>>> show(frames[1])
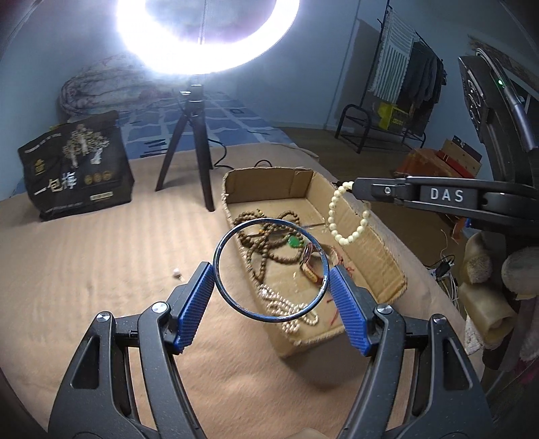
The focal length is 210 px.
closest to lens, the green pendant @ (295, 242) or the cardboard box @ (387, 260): the cardboard box
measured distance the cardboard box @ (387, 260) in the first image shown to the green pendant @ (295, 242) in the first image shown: 5.3 in
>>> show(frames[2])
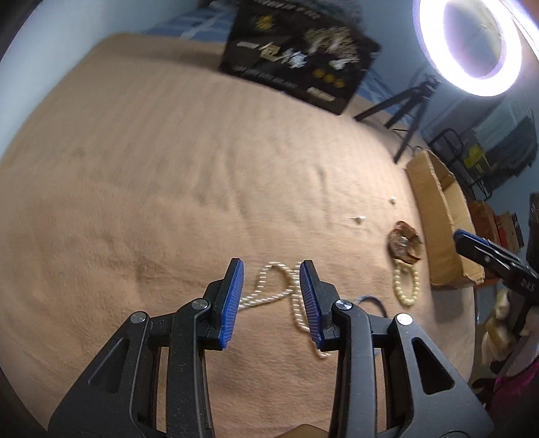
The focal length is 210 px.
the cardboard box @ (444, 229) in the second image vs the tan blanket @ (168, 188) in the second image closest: the tan blanket
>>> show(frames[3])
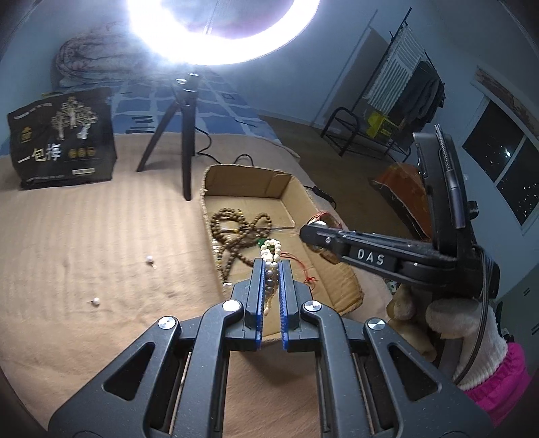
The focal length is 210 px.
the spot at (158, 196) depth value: 12.1 in
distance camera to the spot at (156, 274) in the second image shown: 5.3 in
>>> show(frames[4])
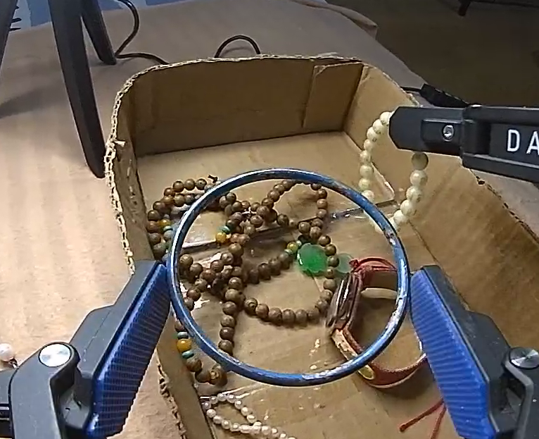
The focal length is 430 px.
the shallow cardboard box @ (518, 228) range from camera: 7.8 in
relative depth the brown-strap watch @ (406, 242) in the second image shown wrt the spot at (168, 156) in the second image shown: 1.5 in
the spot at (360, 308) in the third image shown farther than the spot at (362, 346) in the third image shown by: 9.5 in
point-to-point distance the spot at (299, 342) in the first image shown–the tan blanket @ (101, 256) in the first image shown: 10.9 in
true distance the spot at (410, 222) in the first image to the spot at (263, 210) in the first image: 42.2 in
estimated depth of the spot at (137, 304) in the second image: 4.7 in
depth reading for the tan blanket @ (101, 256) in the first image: 8.5 in
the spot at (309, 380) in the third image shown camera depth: 7.7 in
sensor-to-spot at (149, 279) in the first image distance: 8.6 in
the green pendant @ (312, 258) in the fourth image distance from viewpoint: 9.3 in
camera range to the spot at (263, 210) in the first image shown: 13.5 in
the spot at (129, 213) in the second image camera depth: 5.6 in
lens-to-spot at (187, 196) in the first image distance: 13.8 in
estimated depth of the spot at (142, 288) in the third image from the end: 4.9 in
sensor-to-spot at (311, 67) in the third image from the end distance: 10.8 in
